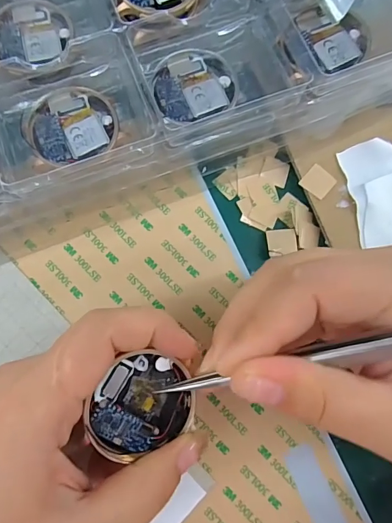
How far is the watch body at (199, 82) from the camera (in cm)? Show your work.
Edges: (152, 87), (235, 87)
True size ≈ 4.1 cm
Size in the image = 235 - 152 = 83 px
Focal length ≈ 410 px
Distance from the camera = focal length · true size / size in the image = 410 · 4.1 / 83 = 20.3 cm
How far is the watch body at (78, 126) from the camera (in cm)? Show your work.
Edges: (27, 128), (118, 128)
True size ≈ 4.5 cm
Size in the image = 118 - 27 = 91 px
Distance from the camera = focal length · true size / size in the image = 410 · 4.5 / 91 = 20.3 cm
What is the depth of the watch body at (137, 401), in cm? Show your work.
Edges: (132, 351), (132, 462)
True size ≈ 4.3 cm
Size in the image = 462 - 351 = 111 px
Distance from the camera = focal length · true size / size in the image = 410 · 4.3 / 111 = 15.9 cm
